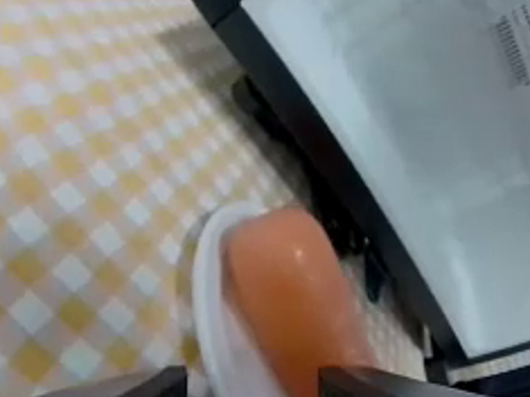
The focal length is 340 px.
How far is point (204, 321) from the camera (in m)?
0.134
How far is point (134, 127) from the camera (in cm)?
15.3
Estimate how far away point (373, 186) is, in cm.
21.0
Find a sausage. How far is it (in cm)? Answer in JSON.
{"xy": [298, 303], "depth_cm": 13.0}
